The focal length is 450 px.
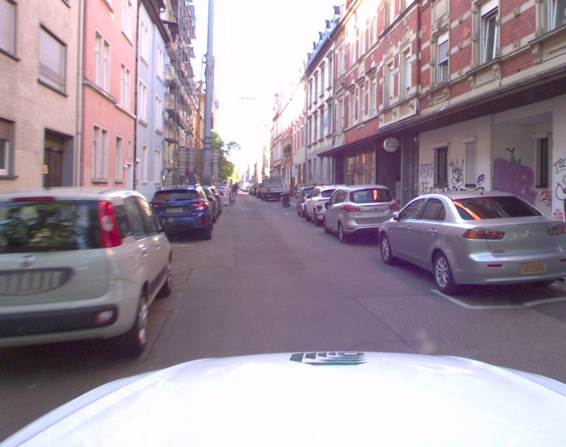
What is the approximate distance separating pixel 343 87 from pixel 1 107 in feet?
70.2

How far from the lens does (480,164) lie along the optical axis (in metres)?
12.4

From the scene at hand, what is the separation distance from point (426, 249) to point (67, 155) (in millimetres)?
12420

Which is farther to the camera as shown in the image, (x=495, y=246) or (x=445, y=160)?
(x=445, y=160)

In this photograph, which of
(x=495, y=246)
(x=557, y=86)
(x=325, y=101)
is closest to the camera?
(x=495, y=246)

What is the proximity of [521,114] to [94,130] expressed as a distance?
14.4m

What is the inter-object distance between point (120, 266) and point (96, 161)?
1476 cm

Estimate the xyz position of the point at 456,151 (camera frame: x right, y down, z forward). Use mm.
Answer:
(5536, -2260, 13859)

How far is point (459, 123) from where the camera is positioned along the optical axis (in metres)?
13.6

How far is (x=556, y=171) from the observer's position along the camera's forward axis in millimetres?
9377

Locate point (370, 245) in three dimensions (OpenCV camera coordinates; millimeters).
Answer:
(2446, 562, 12461)

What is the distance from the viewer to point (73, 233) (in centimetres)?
393

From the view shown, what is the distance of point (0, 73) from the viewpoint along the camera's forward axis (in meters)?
10.3

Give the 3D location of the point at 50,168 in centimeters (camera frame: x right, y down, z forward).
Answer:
(-691, -170, 1418)

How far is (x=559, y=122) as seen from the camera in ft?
30.3

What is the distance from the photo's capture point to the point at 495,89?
11.3 metres

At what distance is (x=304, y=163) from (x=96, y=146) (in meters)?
29.5

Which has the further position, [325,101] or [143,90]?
[325,101]

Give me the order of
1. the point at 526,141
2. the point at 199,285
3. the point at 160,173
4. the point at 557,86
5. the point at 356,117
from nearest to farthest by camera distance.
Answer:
the point at 199,285 → the point at 557,86 → the point at 526,141 → the point at 356,117 → the point at 160,173

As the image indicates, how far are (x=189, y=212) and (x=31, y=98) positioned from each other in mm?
4877

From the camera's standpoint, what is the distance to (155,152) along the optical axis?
98.0 feet

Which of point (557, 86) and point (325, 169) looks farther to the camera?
point (325, 169)

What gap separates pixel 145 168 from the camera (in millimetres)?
27473
